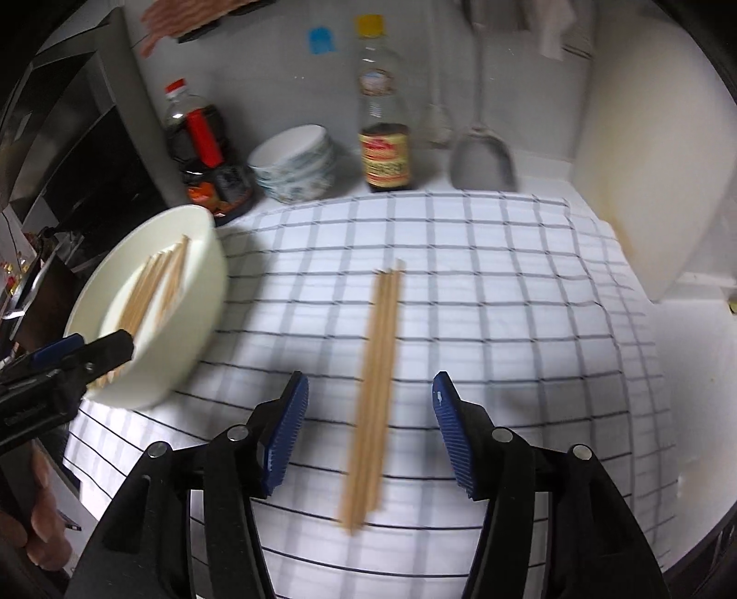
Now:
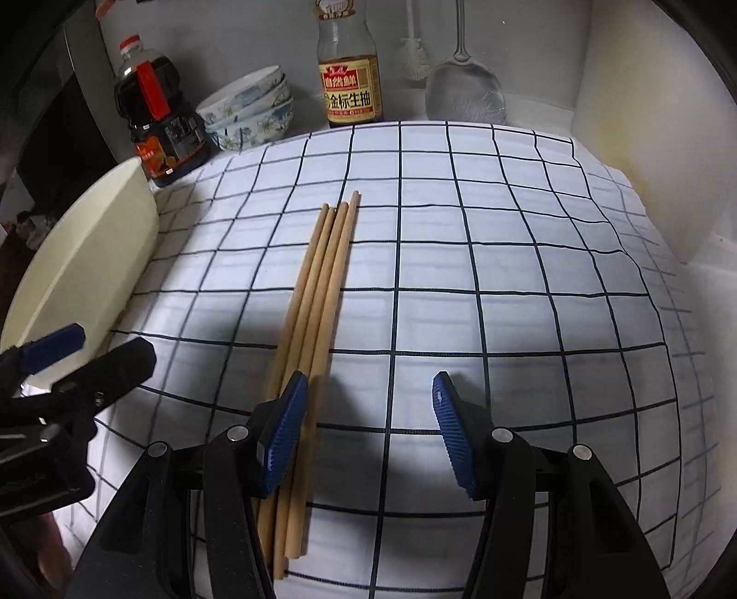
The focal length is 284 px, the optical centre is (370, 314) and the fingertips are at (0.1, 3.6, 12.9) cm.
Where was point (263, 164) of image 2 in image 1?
[316, 223]
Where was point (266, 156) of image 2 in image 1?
[317, 216]
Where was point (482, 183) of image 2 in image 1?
[492, 249]
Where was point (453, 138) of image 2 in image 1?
[471, 207]
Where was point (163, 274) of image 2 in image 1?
[241, 316]
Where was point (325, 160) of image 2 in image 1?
[370, 225]
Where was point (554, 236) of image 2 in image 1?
[544, 294]
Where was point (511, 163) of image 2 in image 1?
[516, 229]
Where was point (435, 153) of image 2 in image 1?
[457, 222]
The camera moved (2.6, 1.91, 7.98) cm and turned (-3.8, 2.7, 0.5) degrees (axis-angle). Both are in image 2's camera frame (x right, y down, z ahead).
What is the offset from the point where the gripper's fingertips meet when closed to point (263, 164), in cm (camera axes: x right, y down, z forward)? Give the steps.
Match in image 1: (316, 223)
Lens distortion: too large to triangulate
Depth ~ 24.8 cm
Right of the camera ~ -11.0 cm
Down from the camera ~ -15.4 cm
From the fingertips = (right, down, depth) - fingertips = (-11.0, -15.4, 24.8) - (0.1, 3.6, 12.9) = (-11.1, -19.0, 11.9) cm
Between the fingers? no
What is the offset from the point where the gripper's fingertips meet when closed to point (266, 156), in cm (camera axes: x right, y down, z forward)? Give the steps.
Match in image 1: (317, 216)
Lens distortion: too large to triangulate
Depth ~ 25.1 cm
Right of the camera ~ -11.0 cm
Down from the camera ~ -16.6 cm
From the fingertips = (right, down, depth) - fingertips = (-11.0, -16.6, 25.1) - (0.1, 3.6, 12.9) = (-11.1, -20.2, 12.2) cm
Between the fingers? no
